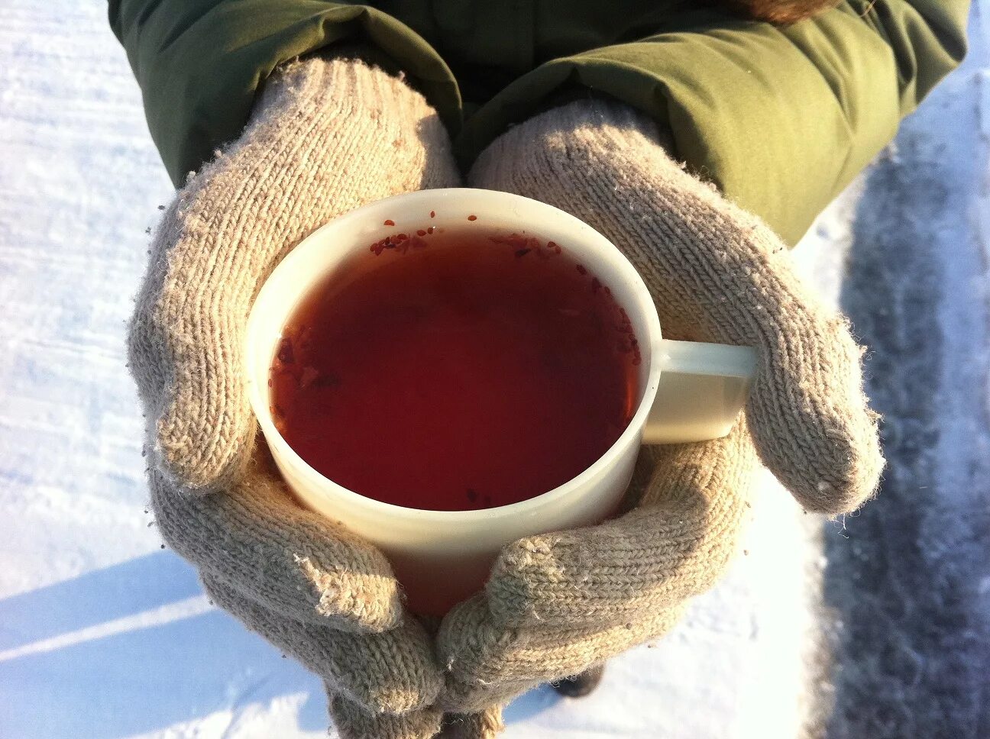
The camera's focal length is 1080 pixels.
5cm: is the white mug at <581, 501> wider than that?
yep
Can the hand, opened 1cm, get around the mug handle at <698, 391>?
nope
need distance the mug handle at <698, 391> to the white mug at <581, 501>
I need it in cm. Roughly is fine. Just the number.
4
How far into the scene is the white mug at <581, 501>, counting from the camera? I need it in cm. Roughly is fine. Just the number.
26
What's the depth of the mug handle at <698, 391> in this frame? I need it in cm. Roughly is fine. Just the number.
26
